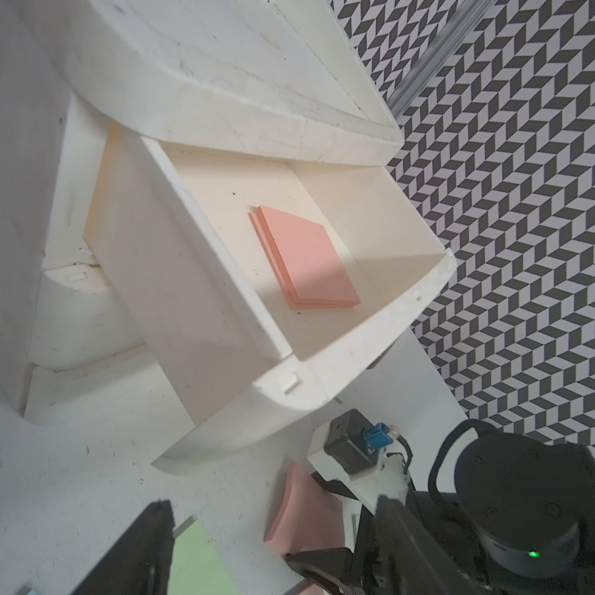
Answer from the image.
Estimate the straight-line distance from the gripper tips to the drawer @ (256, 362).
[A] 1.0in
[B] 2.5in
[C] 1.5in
C
